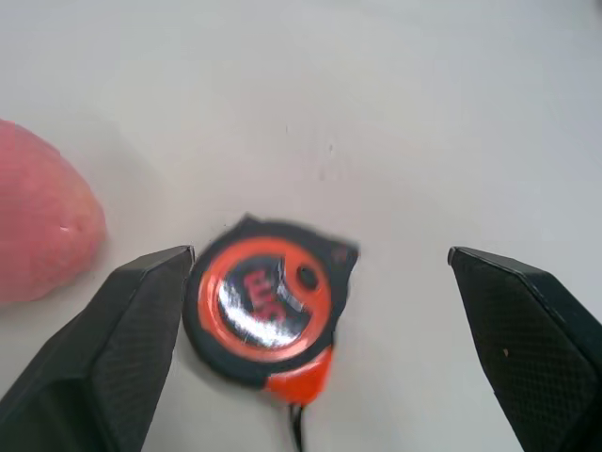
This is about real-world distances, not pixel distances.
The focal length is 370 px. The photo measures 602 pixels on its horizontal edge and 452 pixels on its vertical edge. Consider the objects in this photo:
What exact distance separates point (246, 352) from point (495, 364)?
0.080m

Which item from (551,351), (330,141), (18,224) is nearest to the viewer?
(551,351)

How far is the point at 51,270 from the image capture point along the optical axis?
0.410 ft

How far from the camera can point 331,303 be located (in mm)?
144

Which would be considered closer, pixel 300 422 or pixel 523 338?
pixel 523 338

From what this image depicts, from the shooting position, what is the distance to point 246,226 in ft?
0.517

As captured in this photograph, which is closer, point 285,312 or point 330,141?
point 285,312

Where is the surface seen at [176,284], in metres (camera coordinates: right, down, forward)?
(-0.029, 0.014, 0.089)

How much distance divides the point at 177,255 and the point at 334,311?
0.238 feet

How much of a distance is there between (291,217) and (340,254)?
33mm

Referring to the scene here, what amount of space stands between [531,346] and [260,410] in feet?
0.322

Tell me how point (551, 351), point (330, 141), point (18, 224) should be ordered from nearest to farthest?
point (551, 351), point (18, 224), point (330, 141)

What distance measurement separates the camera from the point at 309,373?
0.131 meters

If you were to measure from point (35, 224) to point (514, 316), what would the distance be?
0.135 metres

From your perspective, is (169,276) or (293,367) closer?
(169,276)

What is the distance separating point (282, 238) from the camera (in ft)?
0.504

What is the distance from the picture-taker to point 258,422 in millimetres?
132

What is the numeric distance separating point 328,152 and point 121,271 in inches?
6.12

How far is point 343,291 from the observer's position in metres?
0.152

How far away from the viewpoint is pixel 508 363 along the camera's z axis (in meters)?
0.075

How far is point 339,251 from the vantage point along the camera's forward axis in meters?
0.160

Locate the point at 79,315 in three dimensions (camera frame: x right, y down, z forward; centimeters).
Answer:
(-3.8, 1.6, 6.4)

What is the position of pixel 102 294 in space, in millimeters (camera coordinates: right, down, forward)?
(-35, 13, 68)
